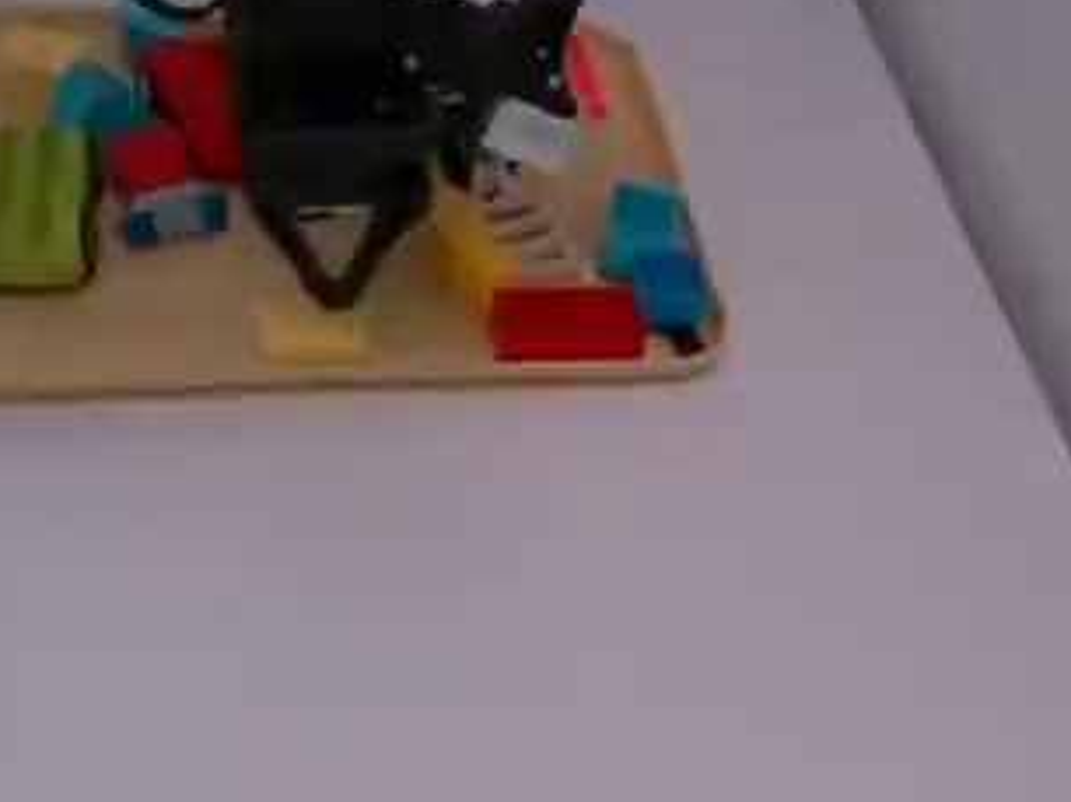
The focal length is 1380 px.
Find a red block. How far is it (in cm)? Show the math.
Location: (544, 320)
Opposite edges: (491, 323), (642, 323)
Size in pixels = 642 - 491 = 151 px
Actual size: about 6.7 cm
Distance = focal length * actual size / size in pixels = 1380 * 6.7 / 151 = 61.2 cm
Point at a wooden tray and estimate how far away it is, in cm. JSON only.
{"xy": [162, 320], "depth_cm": 59.2}
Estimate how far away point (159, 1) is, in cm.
67.9
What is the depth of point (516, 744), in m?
0.499
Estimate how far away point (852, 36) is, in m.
0.833
